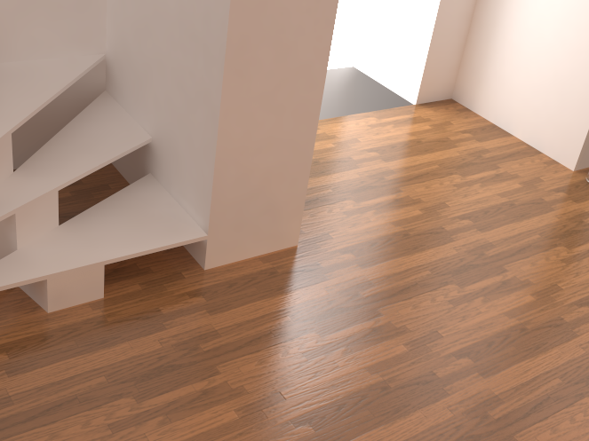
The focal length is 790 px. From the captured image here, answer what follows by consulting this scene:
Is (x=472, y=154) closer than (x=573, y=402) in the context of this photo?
No

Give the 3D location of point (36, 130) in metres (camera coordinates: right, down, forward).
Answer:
(-1.27, -0.44, 3.94)

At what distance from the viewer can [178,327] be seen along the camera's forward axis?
3145 mm

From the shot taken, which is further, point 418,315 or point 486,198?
point 486,198

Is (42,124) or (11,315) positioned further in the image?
(42,124)

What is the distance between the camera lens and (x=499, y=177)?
15.3 feet

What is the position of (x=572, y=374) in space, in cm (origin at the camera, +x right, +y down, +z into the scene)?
(115, 64, 322)

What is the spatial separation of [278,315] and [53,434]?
103 cm

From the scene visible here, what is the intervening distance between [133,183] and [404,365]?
58.9 inches

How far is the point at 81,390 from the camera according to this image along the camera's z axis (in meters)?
2.80

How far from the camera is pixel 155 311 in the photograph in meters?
3.21

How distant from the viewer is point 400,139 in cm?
490

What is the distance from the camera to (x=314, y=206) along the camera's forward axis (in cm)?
408

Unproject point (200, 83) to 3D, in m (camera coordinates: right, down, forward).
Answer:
(-0.38, -0.55, 3.17)

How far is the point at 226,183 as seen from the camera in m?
3.30

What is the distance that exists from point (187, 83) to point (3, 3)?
3.21 ft

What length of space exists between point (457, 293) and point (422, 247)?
0.37 metres

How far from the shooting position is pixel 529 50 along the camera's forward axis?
4955 mm

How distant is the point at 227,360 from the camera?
3025mm

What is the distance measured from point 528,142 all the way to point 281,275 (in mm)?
2374

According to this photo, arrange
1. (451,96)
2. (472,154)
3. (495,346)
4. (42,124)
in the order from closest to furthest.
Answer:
(495,346)
(42,124)
(472,154)
(451,96)

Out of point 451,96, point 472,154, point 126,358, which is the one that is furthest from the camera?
point 451,96

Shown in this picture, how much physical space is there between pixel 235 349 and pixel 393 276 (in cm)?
92
